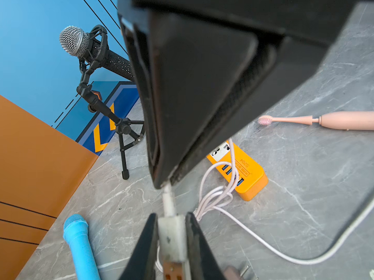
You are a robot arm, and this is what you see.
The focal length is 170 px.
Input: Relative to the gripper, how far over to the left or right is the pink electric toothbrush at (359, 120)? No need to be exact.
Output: 24 cm to the right
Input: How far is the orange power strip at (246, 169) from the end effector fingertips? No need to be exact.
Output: approx. 20 cm
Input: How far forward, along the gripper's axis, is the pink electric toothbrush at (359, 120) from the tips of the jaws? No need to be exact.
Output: approx. 14 cm
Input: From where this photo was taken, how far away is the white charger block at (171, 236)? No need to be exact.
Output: approx. 8 cm
